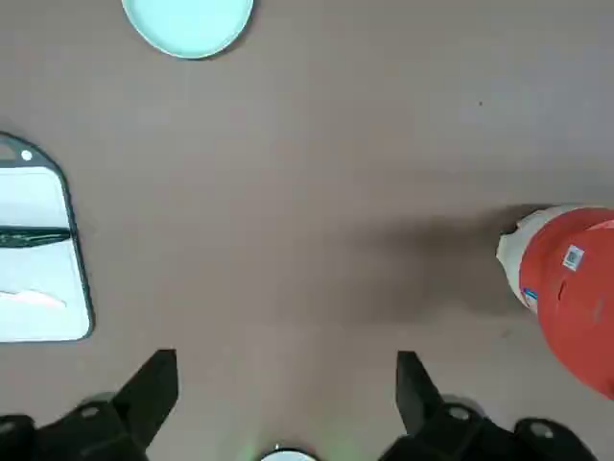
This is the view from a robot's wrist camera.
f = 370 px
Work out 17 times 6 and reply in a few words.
It equals 102.
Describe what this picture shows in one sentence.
Two black gripper fingers reach over a plain beige-grey surface with a pale turquoise round dish, a white board with a dark edge holding a dark green item, and a red and white object.
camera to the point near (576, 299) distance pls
Approx. 413 millimeters.
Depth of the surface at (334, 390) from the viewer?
Approx. 692 millimeters.
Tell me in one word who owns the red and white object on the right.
Unknown
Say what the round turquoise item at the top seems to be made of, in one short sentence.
It seems to be made of plastic or glazed ceramic.
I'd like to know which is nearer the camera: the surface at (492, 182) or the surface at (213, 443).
The surface at (492, 182).
